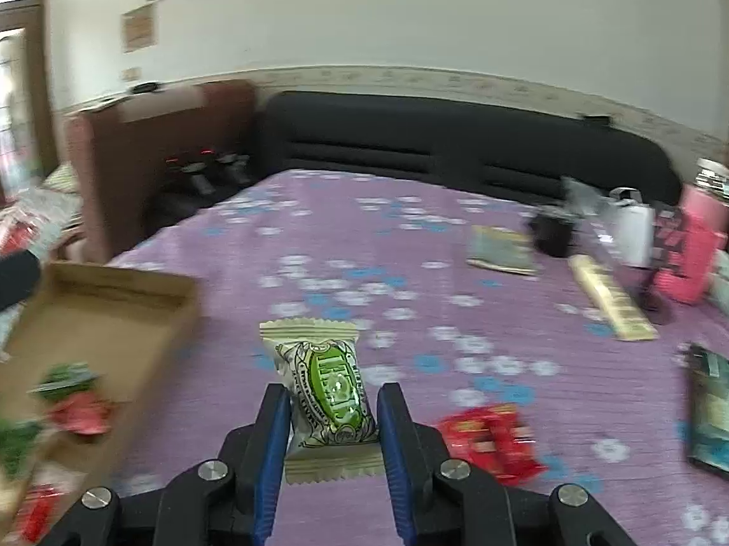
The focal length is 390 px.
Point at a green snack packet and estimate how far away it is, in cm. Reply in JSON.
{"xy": [333, 443], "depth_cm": 10.9}
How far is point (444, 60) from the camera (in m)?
1.41
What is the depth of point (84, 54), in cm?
205.3
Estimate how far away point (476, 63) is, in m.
1.36
